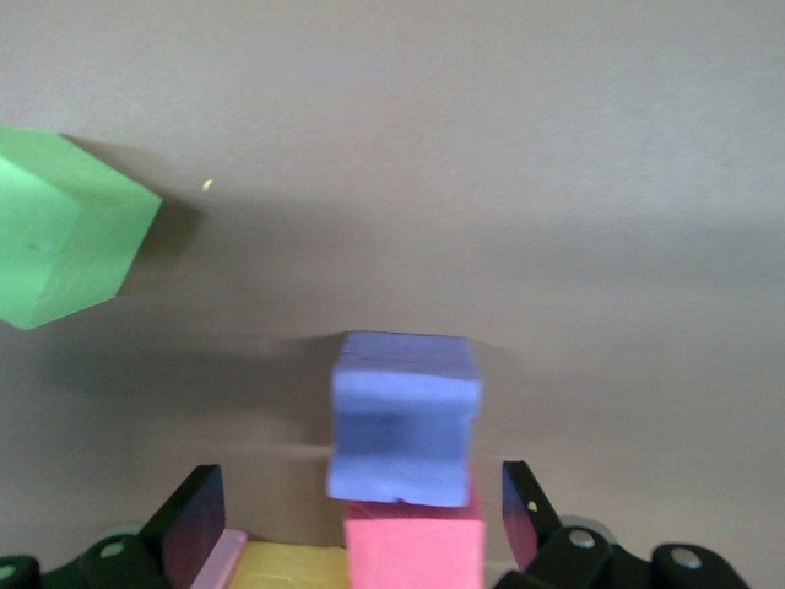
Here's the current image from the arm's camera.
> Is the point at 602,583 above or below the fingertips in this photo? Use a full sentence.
The point at 602,583 appears below the fingertips in the photo.
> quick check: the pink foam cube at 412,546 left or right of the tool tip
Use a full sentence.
To reach the pink foam cube at 412,546, the hand has to go right.
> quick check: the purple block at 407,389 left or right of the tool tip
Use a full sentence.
To reach the purple block at 407,389, the hand has to go right.
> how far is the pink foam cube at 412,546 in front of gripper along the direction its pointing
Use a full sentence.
Along where the gripper points, the separation between its tips and the pink foam cube at 412,546 is 0.033 m.
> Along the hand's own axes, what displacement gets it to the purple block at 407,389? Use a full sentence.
In the end effector's frame, the offset from the fingertips to the purple block at 407,389 is 0.016 m right, 0.020 m up and 0.026 m forward.
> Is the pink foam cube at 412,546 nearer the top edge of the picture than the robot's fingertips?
No.
